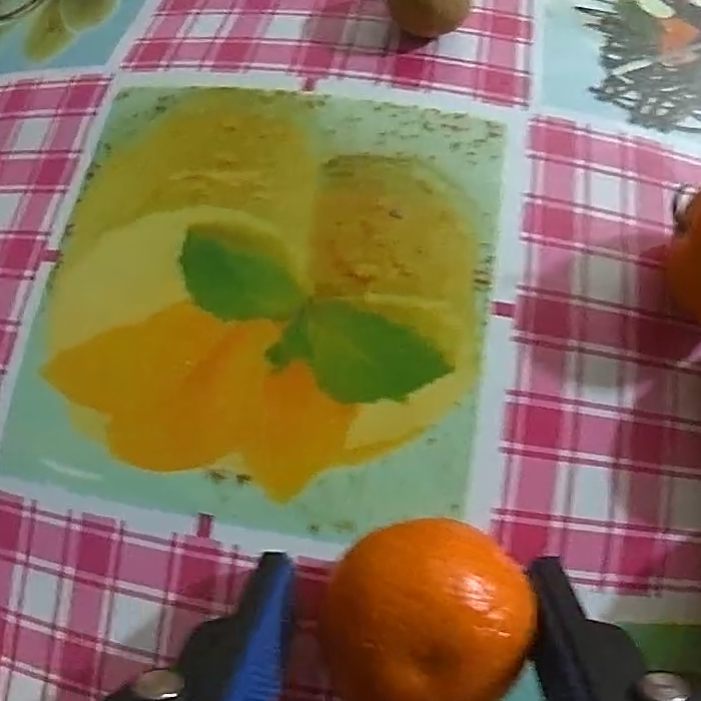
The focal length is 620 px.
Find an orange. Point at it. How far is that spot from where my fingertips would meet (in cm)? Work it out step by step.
Where the fingertips would meet: at (402, 567), depth ≈ 13.1 cm
Orange: at (429, 617), depth ≈ 9.5 cm
Forward = object depth − fingertip depth = 9.5 − 13.1 = -3.6 cm
Right of the fingertips ≈ 0.4 cm
Down from the fingertips ≈ -0.1 cm
Distance = √(forward² + right² + down²) = √((-3.6)² + 0.4² + (-0.1)²) = 3.6 cm
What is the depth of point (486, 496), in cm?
13.2
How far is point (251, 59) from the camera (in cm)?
15.6
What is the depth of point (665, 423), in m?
0.138
